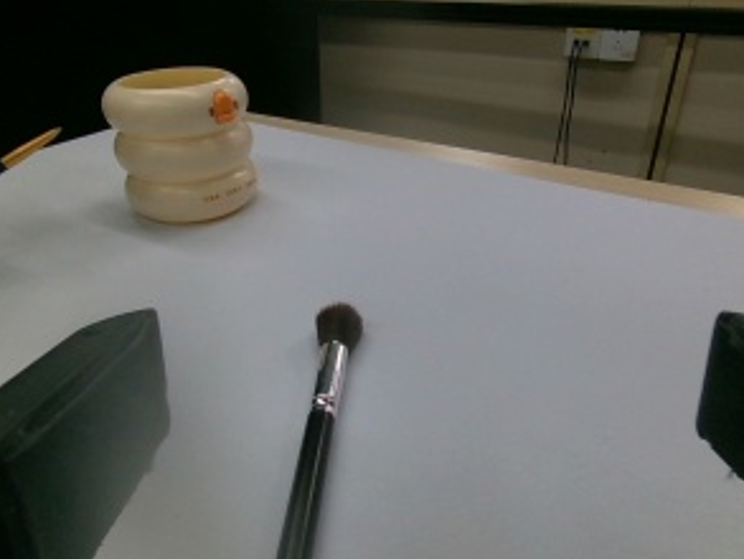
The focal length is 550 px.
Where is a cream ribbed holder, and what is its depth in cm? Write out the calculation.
Location: (173, 107)
Opposite edges: (114, 151), (251, 138)
Size in the image = sqrt((251 - 114)^2 + (151 - 138)^2) = 138 px
True size: about 9.8 cm
Distance from the camera = focal length * true size / size in the image = 550 * 9.8 / 138 = 39.1 cm
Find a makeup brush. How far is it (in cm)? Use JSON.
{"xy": [338, 318], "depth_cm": 28.2}
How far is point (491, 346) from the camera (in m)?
0.28
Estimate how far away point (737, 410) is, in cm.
8.1
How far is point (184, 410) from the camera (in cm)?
25.1
